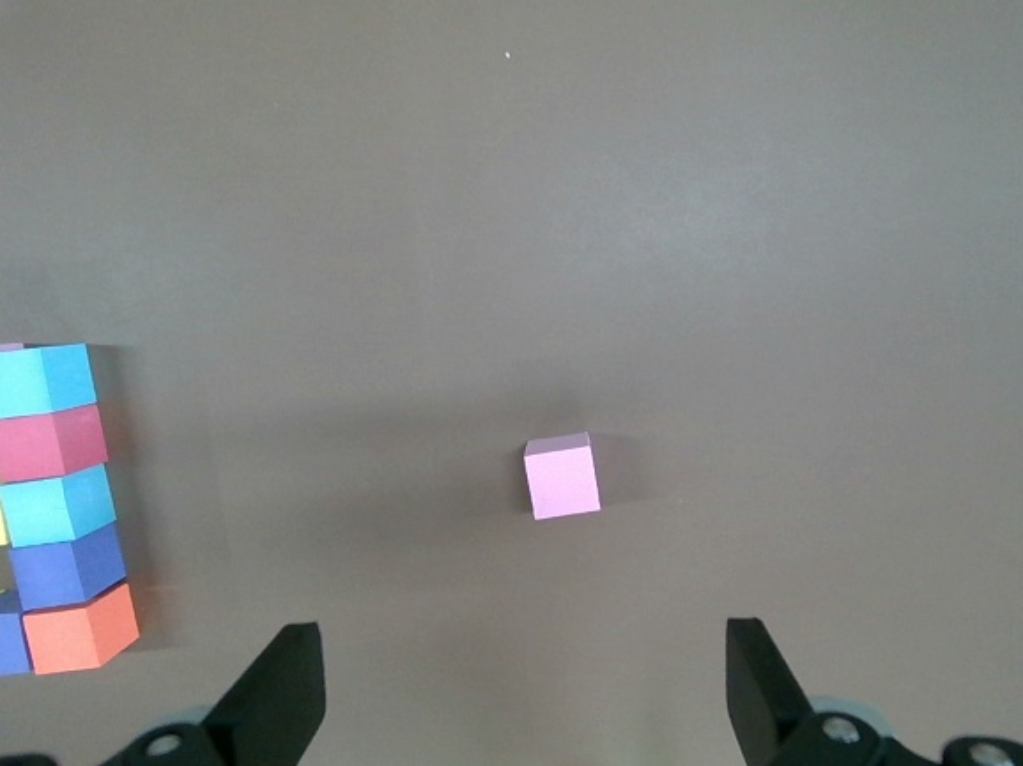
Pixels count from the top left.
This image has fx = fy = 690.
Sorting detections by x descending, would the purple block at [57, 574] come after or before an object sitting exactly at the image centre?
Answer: after
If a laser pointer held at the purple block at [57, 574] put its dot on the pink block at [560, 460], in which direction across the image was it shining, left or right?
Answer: right
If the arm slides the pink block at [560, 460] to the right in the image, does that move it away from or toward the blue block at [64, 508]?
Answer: away from
